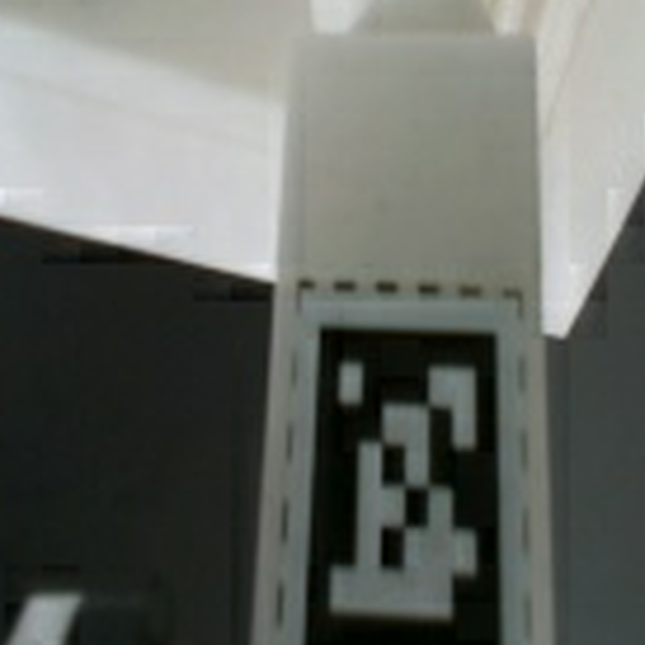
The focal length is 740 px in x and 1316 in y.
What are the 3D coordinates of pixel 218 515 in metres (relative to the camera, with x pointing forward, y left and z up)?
(0.247, 0.033, -0.035)

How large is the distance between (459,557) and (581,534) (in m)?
0.188

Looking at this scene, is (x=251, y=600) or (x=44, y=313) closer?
(x=44, y=313)

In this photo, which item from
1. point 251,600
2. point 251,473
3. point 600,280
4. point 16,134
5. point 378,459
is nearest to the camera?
point 378,459

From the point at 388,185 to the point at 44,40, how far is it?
0.061 m

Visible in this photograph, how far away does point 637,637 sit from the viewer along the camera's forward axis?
0.936 feet

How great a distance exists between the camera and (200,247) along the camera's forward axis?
5.44 inches

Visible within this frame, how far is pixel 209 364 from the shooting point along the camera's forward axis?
207mm

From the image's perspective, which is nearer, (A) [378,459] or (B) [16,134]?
(A) [378,459]

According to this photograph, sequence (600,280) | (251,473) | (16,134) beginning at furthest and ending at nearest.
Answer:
1. (251,473)
2. (600,280)
3. (16,134)

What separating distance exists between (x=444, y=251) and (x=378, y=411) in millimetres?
13

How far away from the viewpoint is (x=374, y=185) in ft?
0.282

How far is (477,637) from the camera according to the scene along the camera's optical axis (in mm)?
75

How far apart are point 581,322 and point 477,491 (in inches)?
4.99

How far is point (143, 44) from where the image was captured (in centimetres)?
11.9

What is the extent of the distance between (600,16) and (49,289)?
140 mm

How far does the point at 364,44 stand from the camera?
0.090 m

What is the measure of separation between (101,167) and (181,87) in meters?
0.018

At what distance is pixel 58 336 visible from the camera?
20.2 cm

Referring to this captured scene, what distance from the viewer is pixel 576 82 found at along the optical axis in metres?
0.118

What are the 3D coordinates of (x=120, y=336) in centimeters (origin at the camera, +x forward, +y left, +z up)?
(20.2, 5.3, -0.2)

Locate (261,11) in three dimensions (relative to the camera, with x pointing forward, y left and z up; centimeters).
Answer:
(12.7, 1.0, 3.0)

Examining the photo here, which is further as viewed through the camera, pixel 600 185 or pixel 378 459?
pixel 600 185
